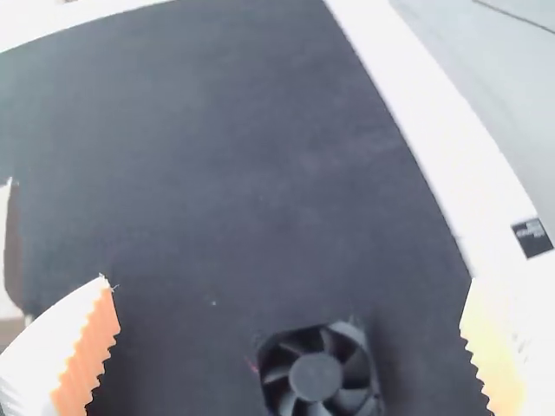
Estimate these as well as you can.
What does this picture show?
A small black cooling fan lies on a dark surface with a white border, with ridged gripper fingers visible at both sides.
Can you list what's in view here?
Black fan, dark surface, white border, two gripper fingers, small black label
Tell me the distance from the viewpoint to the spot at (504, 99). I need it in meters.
0.618
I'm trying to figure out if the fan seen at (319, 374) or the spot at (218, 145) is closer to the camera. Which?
fan seen at (319, 374)
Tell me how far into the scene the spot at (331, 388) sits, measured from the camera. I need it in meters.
0.355
